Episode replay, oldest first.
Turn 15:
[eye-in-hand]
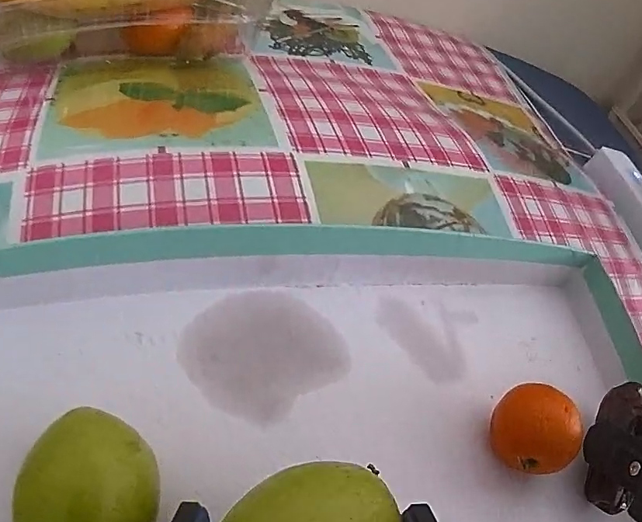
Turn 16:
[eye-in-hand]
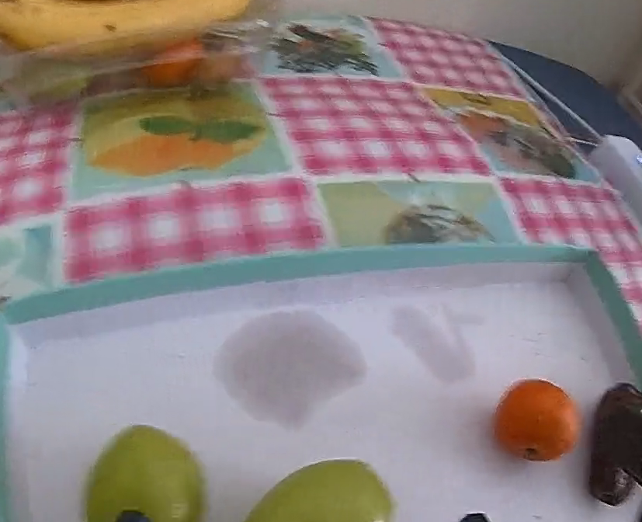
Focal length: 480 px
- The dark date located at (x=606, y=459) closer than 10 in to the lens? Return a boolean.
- True
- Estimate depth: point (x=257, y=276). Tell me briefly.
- Around 7.4 in.
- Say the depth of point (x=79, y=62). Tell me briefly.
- That's 9.3 in.
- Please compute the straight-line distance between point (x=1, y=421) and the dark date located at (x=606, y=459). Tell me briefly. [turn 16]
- Just about 9.7 in.
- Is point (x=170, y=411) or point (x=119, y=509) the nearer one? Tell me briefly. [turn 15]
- point (x=119, y=509)
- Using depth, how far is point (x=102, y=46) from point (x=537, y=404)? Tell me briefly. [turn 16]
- approx 11.0 in
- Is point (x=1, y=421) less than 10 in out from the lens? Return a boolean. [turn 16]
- True
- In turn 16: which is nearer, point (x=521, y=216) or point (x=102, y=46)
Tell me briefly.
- That would be point (x=102, y=46).
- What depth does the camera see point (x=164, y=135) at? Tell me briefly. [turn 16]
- Somewhere near 10.2 in.
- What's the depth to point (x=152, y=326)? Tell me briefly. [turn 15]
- The camera is 6.2 in from point (x=152, y=326).
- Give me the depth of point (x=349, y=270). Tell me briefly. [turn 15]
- Point (x=349, y=270) sits about 7.4 in away.
